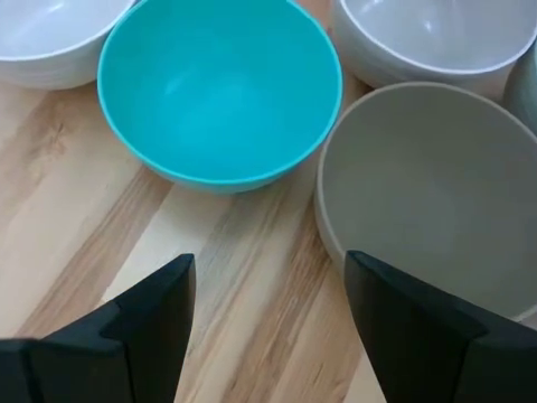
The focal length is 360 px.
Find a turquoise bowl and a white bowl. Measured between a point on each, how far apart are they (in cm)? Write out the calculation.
Turquoise bowl: at (220, 78), depth ≈ 28.7 cm
White bowl: at (31, 40), depth ≈ 29.2 cm
Gap in the image plane ≈ 15.8 cm
Depth gap = 29.2 − 28.7 = 0.5 cm
Straight-line distance = √(gap in the image plane² + depth gap²) = √(15.8² + 0.5²) = 15.8 cm
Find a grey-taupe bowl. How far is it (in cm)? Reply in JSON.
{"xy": [444, 195], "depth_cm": 25.9}
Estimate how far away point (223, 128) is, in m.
0.28
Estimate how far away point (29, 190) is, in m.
0.27
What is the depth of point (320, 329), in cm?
25.3
